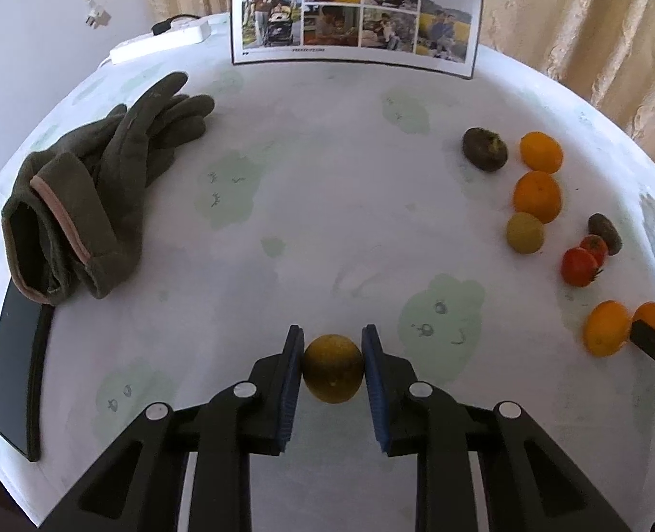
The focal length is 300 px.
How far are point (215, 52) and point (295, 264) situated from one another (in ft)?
1.099

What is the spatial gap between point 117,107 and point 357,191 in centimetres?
25.2

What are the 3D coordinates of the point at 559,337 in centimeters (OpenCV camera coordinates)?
(14.7, 4.7, 14.1)

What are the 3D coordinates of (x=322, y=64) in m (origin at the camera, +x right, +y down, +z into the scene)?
(-0.006, -0.221, 0.269)

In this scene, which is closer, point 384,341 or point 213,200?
point 384,341

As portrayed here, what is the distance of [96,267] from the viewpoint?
0.116 metres

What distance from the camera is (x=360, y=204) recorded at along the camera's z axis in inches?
7.00

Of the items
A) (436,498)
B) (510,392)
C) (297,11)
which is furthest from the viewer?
(297,11)

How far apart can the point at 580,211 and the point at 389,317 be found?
0.217m

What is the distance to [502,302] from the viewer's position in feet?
0.494

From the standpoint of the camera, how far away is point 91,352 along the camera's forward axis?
0.126m

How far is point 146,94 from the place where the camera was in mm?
150

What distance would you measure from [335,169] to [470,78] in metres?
0.259

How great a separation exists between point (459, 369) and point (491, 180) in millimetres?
147

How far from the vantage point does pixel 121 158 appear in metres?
0.149

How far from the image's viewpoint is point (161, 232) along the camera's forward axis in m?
0.164

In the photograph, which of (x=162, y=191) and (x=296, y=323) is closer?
(x=296, y=323)

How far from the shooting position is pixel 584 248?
0.156 metres

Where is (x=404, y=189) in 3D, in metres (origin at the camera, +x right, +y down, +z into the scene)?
(0.051, -0.050, 0.185)

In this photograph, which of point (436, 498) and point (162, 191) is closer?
point (436, 498)

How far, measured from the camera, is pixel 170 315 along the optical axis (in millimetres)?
141

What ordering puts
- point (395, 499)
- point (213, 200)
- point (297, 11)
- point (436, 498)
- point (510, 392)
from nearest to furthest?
point (436, 498), point (395, 499), point (510, 392), point (213, 200), point (297, 11)

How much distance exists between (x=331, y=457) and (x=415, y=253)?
0.117 m
